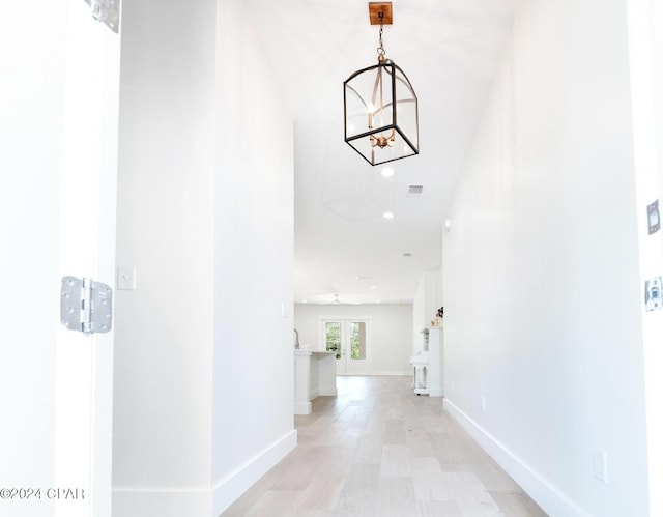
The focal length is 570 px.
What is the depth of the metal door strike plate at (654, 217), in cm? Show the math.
Endpoints: (652, 201), (654, 233)
True size ≈ 5.6 cm
Size in pixels = sqrt((654 - 652)^2 + (233 - 201)^2) = 32 px
Depth = focal length * true size / size in pixels = 570 * 5.6 / 32 = 99.8 cm
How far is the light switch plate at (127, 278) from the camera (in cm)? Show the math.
Endpoints: (126, 266), (126, 290)
True size ≈ 11.3 cm
Size in pixels = 290 - 266 = 24 px
Depth = focal length * true size / size in pixels = 570 * 11.3 / 24 = 268.4 cm
